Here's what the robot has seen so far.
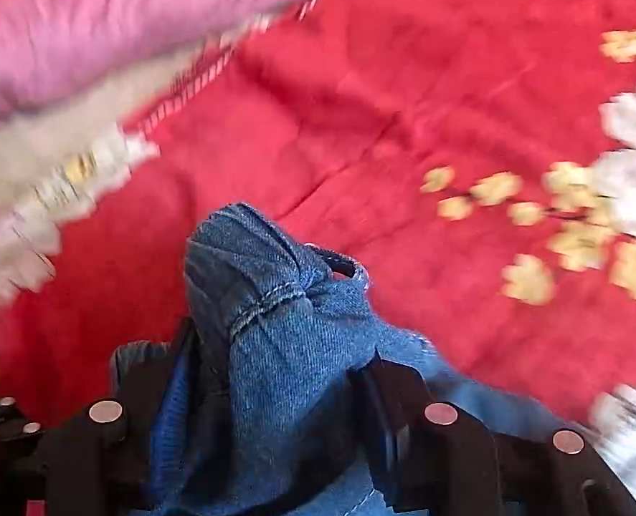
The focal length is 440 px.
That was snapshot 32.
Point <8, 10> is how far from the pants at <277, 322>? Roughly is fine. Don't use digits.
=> Four hundred fifty-nine millimetres.
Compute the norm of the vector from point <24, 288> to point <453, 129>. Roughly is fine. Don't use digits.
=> Two hundred ninety-seven millimetres.
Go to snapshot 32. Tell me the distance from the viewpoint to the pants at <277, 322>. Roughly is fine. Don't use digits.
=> Ninety-six millimetres.
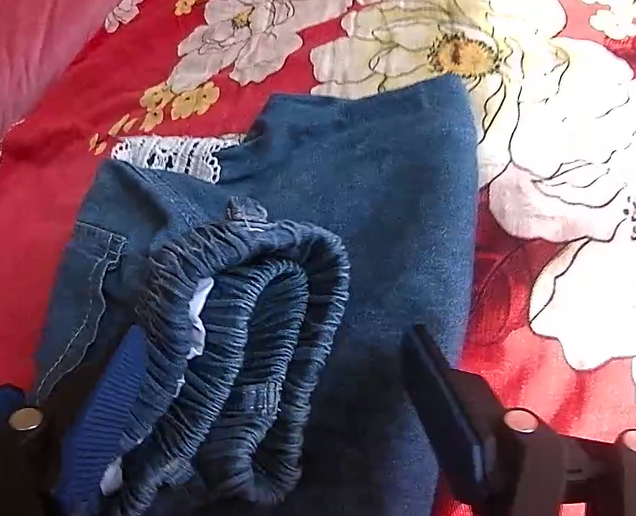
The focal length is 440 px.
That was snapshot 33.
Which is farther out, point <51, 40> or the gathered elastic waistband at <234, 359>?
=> Point <51, 40>.
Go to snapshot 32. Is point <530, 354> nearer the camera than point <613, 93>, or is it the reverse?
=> Point <530, 354>.
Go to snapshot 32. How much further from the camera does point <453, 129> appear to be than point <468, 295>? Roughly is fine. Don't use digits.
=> Forty-eight millimetres.
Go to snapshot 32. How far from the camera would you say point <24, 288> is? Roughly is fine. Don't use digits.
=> Two hundred fifty-five millimetres.
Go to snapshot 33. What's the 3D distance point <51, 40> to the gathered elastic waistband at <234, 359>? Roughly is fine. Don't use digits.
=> Six hundred fifteen millimetres.
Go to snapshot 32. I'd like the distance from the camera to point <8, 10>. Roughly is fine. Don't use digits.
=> Three hundred fifteen millimetres.
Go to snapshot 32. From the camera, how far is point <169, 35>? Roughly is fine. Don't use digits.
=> Four hundred three millimetres.
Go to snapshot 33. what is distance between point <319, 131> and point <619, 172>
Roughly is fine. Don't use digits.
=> One hundred twenty-seven millimetres.
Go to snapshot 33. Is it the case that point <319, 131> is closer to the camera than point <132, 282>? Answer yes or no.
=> No.
